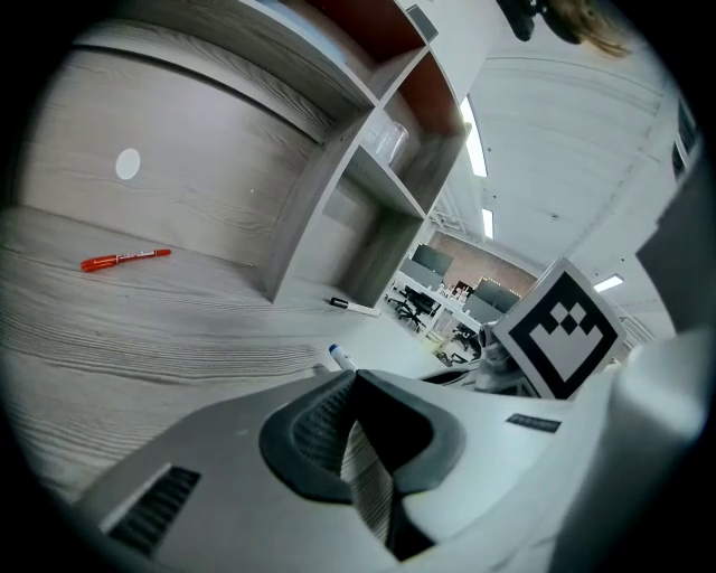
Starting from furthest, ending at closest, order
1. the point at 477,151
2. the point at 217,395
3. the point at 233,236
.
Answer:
1. the point at 477,151
2. the point at 233,236
3. the point at 217,395

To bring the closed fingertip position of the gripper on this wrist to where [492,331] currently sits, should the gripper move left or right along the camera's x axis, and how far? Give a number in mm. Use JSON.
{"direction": "right", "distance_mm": 100}

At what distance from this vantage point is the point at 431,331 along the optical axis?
2.216 m

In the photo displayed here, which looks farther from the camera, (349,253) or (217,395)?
(349,253)

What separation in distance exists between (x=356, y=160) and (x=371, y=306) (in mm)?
321

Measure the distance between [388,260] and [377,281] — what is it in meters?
0.061

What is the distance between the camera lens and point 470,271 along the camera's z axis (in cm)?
398.8

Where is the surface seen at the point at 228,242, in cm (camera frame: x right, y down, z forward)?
(-23.4, -7.5, 26.4)

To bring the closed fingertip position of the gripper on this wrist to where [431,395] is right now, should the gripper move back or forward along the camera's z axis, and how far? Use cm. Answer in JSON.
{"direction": "back", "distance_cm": 4.6}

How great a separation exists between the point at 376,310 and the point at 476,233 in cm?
479.0

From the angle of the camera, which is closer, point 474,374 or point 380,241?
point 474,374

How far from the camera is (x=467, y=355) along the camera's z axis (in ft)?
8.828

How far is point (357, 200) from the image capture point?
1.263ft

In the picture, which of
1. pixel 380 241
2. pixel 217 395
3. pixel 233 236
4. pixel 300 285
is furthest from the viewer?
pixel 380 241

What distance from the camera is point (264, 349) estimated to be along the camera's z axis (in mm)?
160

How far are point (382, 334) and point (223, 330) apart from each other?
11.13 inches

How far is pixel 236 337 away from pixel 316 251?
0.274 m

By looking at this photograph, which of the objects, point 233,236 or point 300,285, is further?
point 300,285

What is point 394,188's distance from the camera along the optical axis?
285mm

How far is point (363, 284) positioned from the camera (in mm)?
453

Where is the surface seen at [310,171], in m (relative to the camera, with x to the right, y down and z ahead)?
(-0.077, -0.189, 0.252)

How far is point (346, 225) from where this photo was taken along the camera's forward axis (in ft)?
1.324

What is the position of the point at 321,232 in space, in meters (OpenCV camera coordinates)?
(-0.078, -0.116, 0.373)

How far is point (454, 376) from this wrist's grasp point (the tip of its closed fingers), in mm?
90

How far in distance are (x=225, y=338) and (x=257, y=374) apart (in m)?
0.052

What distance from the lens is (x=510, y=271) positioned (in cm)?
331.7

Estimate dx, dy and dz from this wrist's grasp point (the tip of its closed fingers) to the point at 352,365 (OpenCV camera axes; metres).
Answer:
(-0.011, 0.036, 0.061)
